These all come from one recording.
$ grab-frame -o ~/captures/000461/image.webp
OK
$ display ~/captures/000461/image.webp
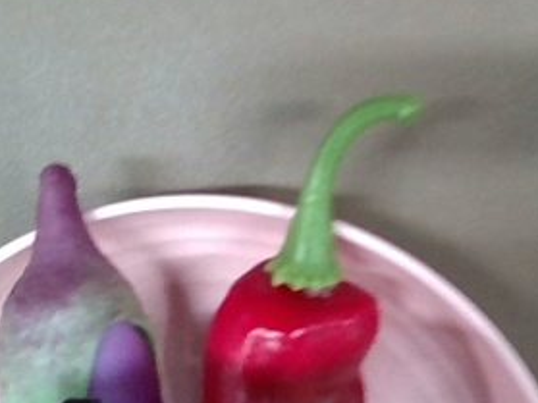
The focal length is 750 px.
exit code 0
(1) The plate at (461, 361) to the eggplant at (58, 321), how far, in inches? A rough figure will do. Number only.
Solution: 4
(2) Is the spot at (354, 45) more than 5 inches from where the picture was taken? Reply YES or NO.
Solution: YES
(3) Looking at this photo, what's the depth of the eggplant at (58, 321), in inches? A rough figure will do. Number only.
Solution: 7
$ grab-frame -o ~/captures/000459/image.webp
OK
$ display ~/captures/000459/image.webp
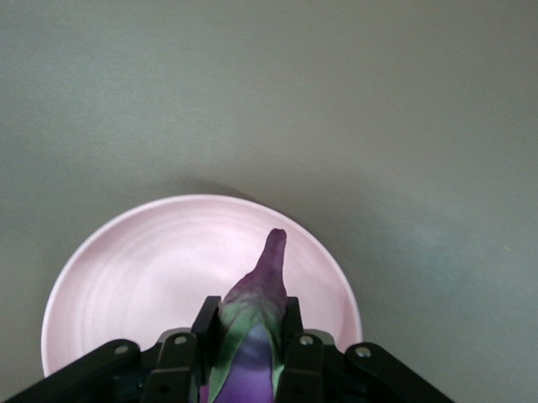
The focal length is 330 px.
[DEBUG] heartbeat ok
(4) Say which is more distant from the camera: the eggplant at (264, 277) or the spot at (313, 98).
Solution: spot at (313, 98)
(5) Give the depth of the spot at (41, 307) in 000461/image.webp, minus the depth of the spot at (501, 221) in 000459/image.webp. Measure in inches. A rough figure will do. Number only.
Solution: -2
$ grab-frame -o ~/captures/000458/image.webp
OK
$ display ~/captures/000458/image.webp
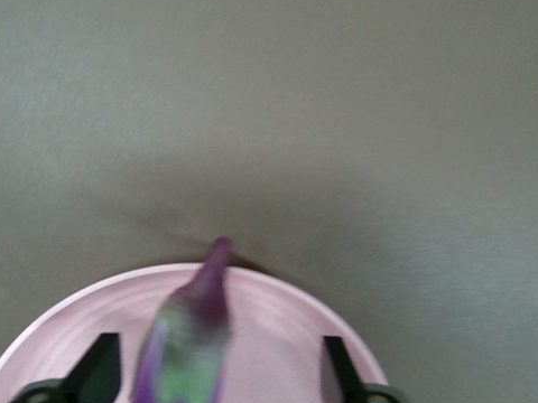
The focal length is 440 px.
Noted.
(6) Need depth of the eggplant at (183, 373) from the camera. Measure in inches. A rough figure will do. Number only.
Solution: 6
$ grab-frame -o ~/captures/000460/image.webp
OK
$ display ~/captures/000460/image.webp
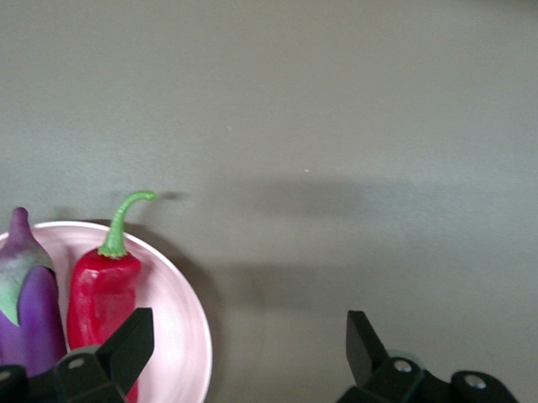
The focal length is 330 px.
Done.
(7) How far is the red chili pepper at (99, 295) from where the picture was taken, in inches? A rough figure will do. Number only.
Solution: 8
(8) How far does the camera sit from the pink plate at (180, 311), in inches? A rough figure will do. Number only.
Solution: 10
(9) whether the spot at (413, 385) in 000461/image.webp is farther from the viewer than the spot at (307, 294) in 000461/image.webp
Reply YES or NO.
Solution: YES
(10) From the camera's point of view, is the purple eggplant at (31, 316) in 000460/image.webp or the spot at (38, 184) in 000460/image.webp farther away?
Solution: spot at (38, 184) in 000460/image.webp
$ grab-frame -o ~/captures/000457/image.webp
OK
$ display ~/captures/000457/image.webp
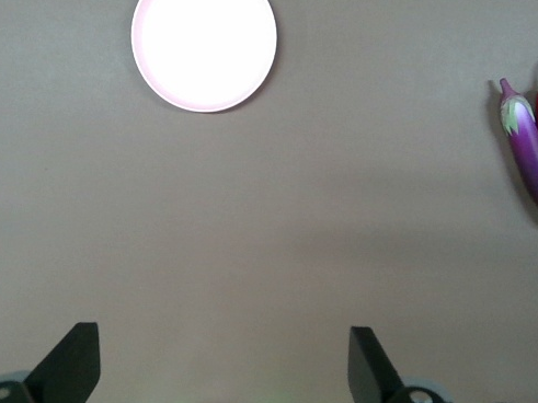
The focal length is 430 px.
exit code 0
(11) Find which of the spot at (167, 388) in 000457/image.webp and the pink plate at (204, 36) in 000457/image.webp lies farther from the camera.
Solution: spot at (167, 388) in 000457/image.webp
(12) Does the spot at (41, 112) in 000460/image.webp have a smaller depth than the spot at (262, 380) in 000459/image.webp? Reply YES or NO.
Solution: NO
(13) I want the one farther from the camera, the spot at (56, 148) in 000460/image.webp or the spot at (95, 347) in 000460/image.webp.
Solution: spot at (56, 148) in 000460/image.webp
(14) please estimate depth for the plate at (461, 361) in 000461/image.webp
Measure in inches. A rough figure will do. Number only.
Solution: 8
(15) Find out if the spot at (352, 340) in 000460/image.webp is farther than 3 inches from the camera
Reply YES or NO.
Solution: YES
